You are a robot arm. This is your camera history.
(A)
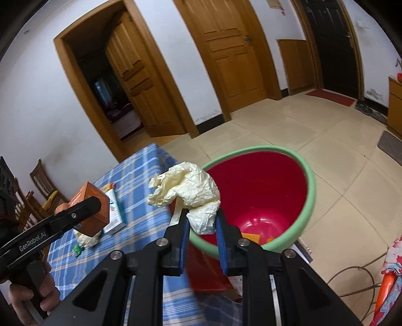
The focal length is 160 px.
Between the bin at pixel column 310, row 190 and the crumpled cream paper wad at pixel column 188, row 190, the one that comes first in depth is the crumpled cream paper wad.
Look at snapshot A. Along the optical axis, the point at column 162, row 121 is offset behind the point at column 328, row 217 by 1416 mm.
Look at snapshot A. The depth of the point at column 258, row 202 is 418 mm.
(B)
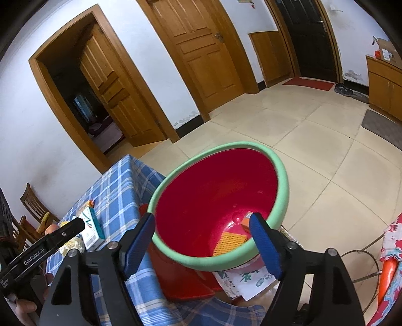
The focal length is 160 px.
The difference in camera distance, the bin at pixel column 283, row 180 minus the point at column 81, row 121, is -2622 mm.
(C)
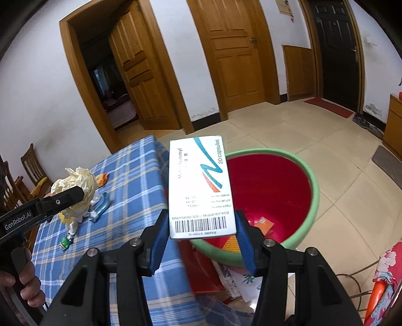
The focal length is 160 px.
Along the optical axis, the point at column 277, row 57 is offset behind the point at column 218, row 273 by 1054 mm.
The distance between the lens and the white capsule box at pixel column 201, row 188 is 117 mm.
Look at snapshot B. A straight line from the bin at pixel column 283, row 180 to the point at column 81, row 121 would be 4261 mm long.
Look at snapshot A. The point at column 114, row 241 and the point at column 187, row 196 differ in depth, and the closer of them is the point at column 187, row 196.
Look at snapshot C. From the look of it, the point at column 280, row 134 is 1283 mm from the camera.
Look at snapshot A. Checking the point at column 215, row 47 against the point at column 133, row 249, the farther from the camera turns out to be the point at column 215, row 47.
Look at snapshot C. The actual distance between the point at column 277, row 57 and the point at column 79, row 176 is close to 2314 mm.
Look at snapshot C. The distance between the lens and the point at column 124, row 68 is 1564 mm.
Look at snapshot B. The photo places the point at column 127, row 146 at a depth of 2534 mm.
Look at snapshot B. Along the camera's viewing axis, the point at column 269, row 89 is 1821 mm out.
